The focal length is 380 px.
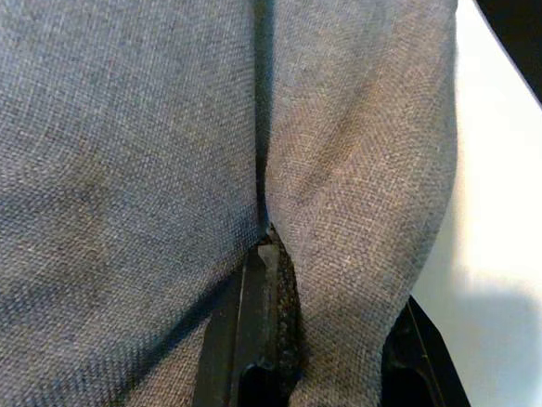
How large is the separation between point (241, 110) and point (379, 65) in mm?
36

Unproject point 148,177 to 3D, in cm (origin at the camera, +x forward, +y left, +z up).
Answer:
(7.9, 2.6, 0.6)

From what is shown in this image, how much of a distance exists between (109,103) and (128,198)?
0.019 m

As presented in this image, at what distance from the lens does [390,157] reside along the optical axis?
74 millimetres

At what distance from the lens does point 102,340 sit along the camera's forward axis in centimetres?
7.3

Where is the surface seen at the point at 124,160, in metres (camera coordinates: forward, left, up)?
(0.076, 0.030, 0.009)

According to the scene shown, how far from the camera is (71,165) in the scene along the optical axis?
0.072m

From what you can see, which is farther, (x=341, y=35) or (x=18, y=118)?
(x=341, y=35)

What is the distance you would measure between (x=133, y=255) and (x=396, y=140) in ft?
0.194

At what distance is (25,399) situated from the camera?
67 mm

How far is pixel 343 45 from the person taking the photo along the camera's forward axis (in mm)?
96

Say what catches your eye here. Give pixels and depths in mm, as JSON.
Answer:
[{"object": "pillow", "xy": [114, 169], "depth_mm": 75}]

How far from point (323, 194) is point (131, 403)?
2.25 inches

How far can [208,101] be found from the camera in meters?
0.086

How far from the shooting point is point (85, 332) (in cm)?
7.2

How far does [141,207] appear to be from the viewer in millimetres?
79

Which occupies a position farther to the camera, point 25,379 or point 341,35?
point 341,35
